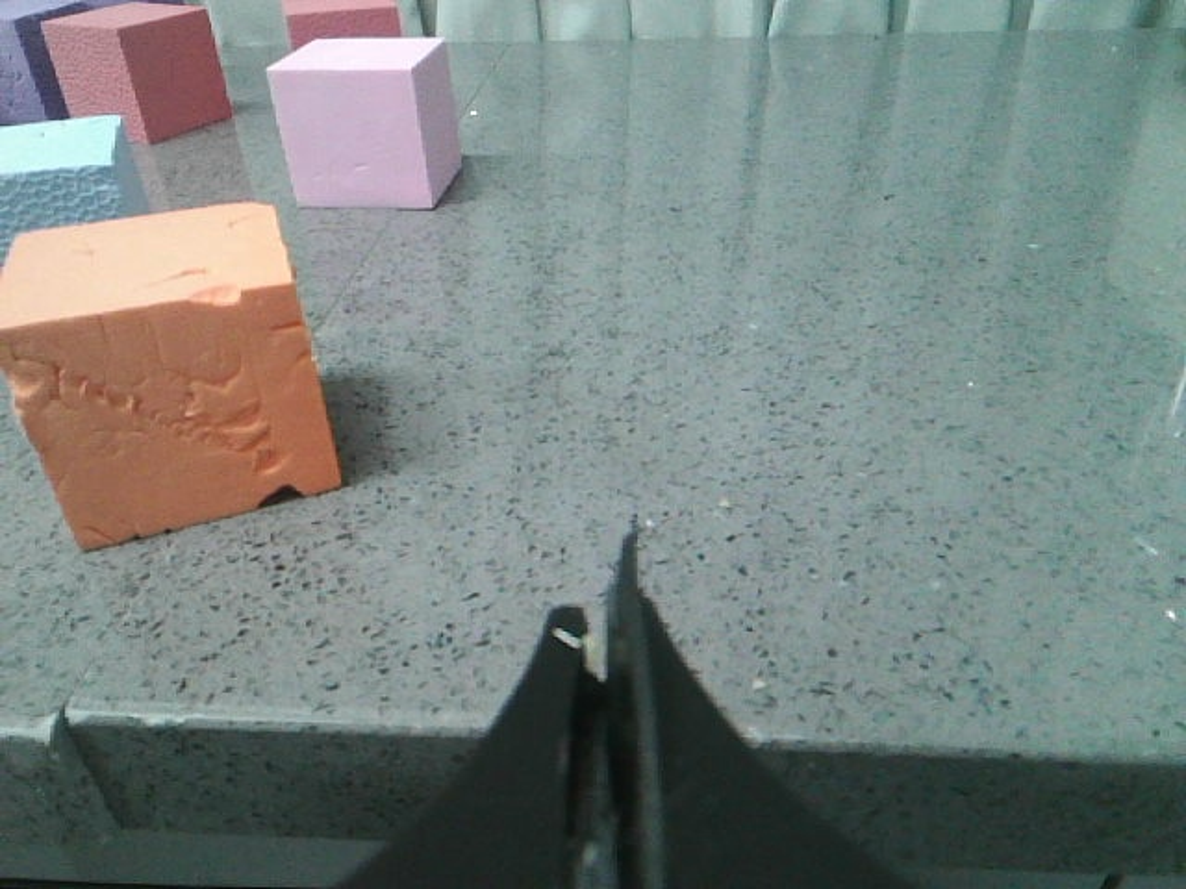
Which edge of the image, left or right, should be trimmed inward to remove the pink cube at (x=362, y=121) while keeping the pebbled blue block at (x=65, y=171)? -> right
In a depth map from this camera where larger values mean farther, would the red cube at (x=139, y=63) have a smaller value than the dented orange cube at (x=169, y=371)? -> no
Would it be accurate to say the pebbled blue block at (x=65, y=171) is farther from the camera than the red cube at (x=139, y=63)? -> no
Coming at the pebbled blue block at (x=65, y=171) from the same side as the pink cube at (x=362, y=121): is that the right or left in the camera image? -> right
